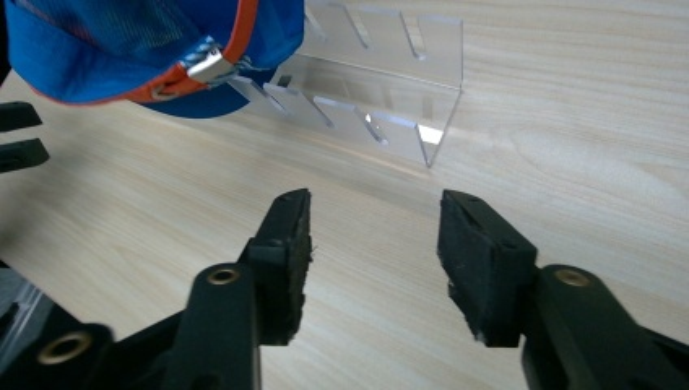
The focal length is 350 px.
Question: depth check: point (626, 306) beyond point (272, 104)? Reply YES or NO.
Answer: NO

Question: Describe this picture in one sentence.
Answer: An open black gripper is held over a pale wood-grain tabletop, with a blue fabric item with an orange strap resting by a clear slotted plastic rack.

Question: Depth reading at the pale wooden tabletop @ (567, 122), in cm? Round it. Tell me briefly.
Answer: 22 centimeters from the camera.

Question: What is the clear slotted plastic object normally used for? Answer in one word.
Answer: Holding

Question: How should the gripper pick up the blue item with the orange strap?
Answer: Pinch a fold of the soft fabric gently and lift it slowly so it doesn't catch on the clear rack.

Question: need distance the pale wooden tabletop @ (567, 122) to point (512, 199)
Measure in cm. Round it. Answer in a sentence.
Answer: I get 6 centimeters.

